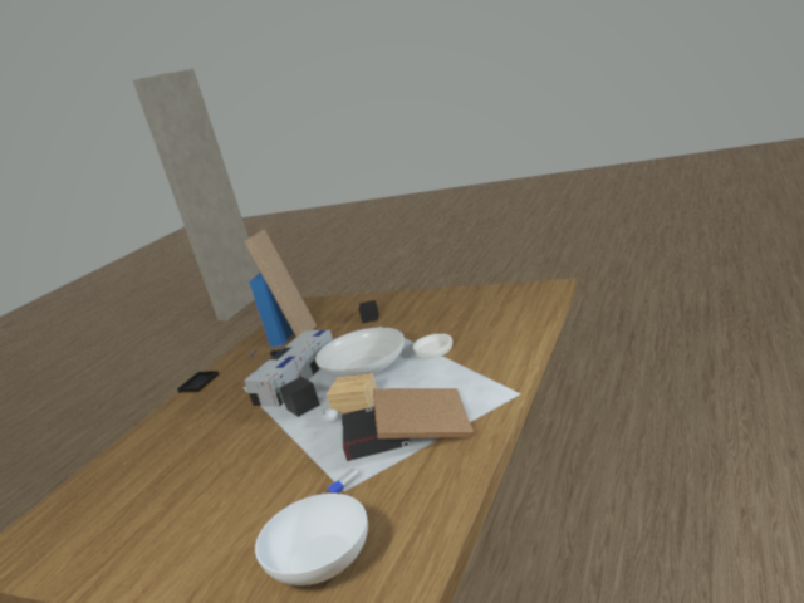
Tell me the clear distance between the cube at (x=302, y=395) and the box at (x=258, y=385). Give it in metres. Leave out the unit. 0.02
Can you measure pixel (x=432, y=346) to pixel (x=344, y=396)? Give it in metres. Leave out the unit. 0.24
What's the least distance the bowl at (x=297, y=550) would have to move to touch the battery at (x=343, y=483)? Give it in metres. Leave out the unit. 0.05
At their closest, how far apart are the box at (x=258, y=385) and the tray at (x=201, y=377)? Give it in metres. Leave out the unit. 0.17
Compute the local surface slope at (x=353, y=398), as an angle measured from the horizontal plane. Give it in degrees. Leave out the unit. 89
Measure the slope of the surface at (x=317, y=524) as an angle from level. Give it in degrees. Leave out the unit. 41
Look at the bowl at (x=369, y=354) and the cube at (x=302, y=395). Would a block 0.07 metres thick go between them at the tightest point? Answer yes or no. No.
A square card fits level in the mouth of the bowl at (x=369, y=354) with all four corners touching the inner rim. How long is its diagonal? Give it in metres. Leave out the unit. 0.16
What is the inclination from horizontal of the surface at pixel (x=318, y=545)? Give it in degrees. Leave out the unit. 0
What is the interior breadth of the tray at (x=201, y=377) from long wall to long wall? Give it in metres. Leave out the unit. 0.05
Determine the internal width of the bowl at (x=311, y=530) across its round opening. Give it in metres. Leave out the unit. 0.13
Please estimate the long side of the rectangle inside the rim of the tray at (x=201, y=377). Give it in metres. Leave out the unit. 0.07
